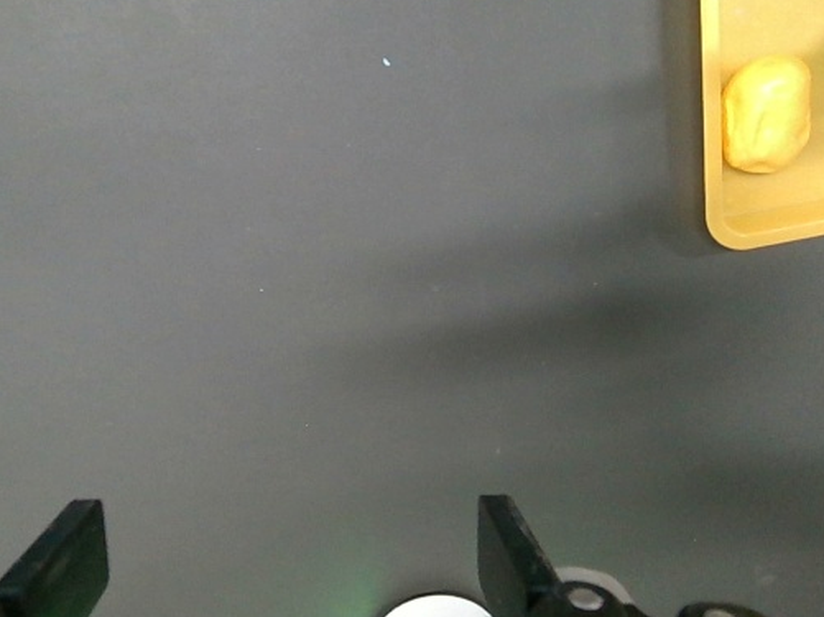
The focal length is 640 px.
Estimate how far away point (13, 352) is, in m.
0.60
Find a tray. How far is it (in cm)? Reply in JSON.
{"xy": [790, 218], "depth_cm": 55.9}
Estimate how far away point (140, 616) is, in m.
0.69
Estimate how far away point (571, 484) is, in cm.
64.3
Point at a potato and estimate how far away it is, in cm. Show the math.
Location: (765, 111)
Endpoints: (766, 58), (766, 173)
Apparent span = 173 - 58 = 115 px
True span ~ 9.1 cm
Distance = focal length * true span / apparent span = 640 * 9.1 / 115 = 50.6 cm
